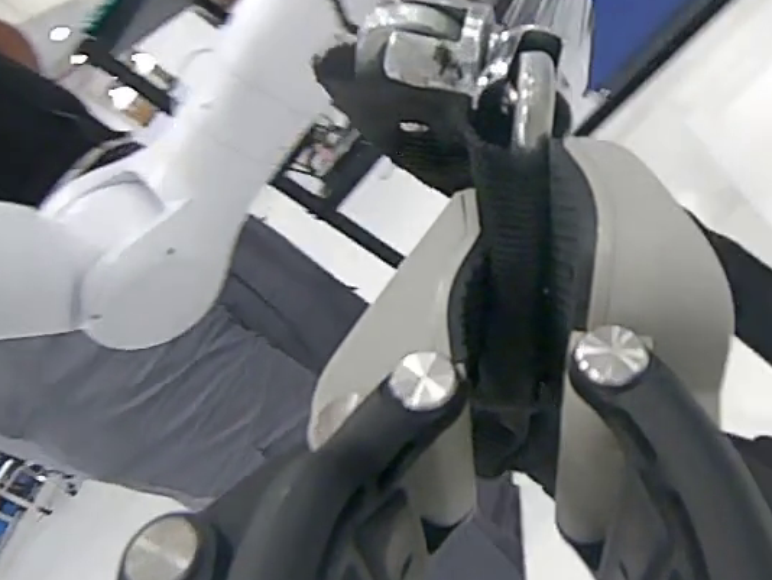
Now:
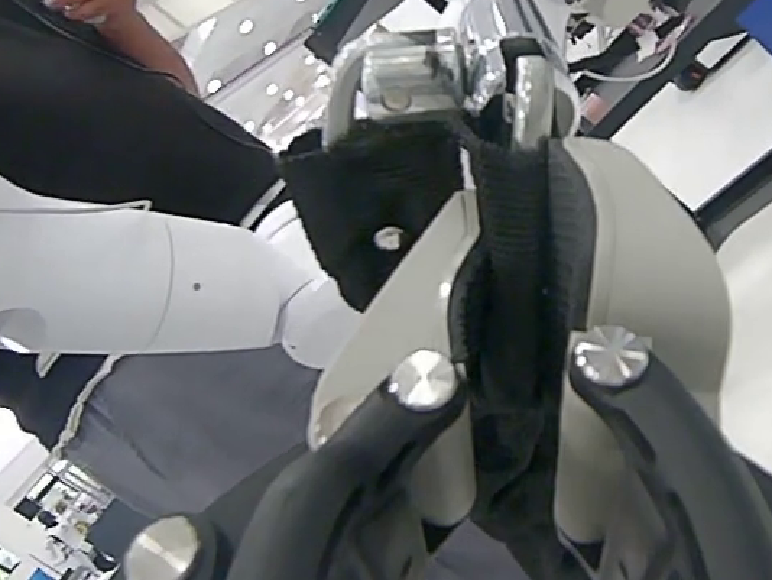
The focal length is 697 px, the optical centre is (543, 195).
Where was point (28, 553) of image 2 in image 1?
out of view
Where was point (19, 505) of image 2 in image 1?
out of view
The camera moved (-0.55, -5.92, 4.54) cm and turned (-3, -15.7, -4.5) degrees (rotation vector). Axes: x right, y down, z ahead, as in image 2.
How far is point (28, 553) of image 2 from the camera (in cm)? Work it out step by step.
Same point in image 1: out of view, so can't triangulate
Depth by eye ≈ 413.8 cm
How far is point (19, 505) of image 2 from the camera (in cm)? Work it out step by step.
Same point in image 1: out of view, so can't triangulate
Depth by eye ≈ 421.8 cm
